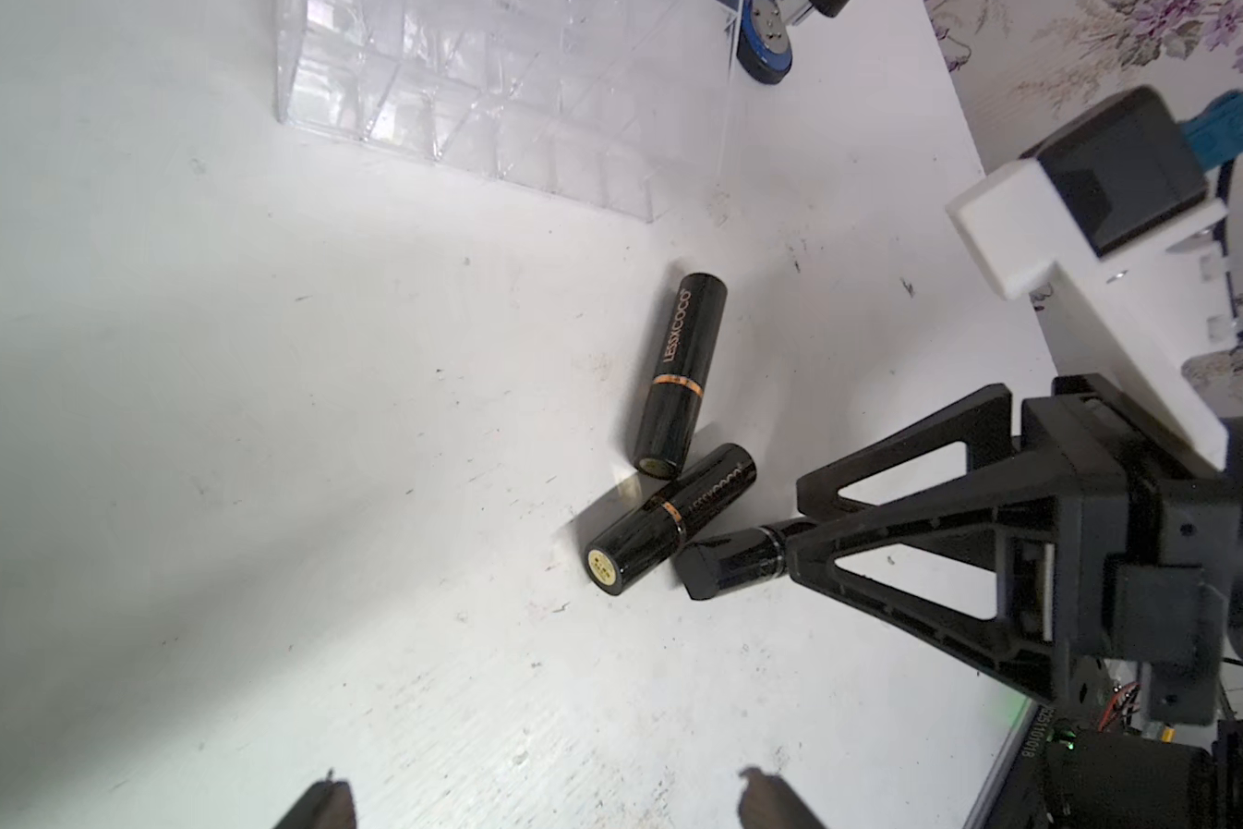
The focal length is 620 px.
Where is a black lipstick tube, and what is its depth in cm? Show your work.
Pixel: (689, 341)
Edges: (653, 476), (707, 273)
Size in the image = sqrt((707 - 653)**2 + (476 - 273)**2) = 210 px
True size ~ 8.1 cm
Depth = focal length * true size / size in the image = 620 * 8.1 / 210 = 23.9 cm
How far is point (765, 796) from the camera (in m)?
0.088
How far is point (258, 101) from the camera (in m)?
0.180
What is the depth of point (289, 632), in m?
0.163
